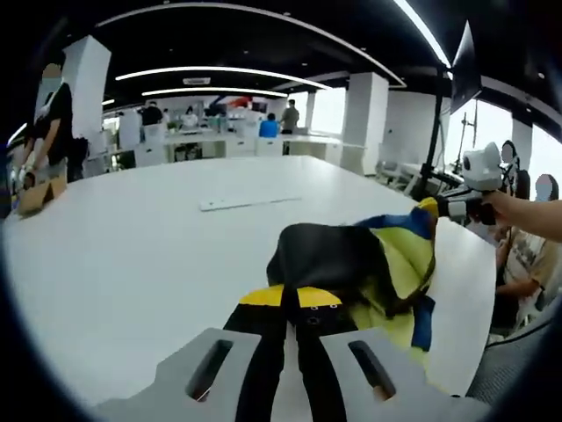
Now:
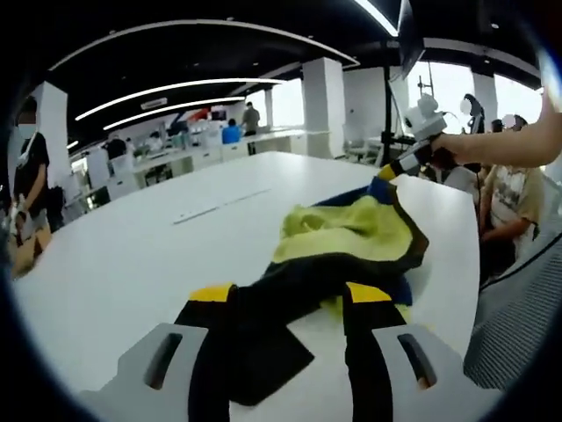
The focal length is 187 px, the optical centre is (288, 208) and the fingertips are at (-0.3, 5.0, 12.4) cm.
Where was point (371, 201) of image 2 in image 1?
[406, 232]
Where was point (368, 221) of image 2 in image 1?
[396, 250]
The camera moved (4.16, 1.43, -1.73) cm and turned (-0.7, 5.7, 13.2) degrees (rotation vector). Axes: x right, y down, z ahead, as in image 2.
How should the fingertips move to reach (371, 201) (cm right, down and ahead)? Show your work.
Same point in image 1: (406, 232)
Lens distortion: too large to triangulate
Depth by eye ~ 29.3 cm
Right of the camera ~ 14.0 cm
Down from the camera ~ -1.1 cm
Offset = (right, down, depth) - fingertips = (14.0, -1.1, 29.3) - (-0.3, 5.0, 12.4) = (14.3, -6.1, 16.9) cm
Would closing now pinch that exact spot? no
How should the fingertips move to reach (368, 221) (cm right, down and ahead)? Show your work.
Same point in image 1: (396, 250)
Lens distortion: too large to triangulate
Depth by eye ~ 28.2 cm
Right of the camera ~ 12.9 cm
Down from the camera ~ 2.0 cm
Offset = (right, down, depth) - fingertips = (12.9, 2.0, 28.2) - (-0.3, 5.0, 12.4) = (13.2, -3.0, 15.8) cm
Would closing now pinch that exact spot? no
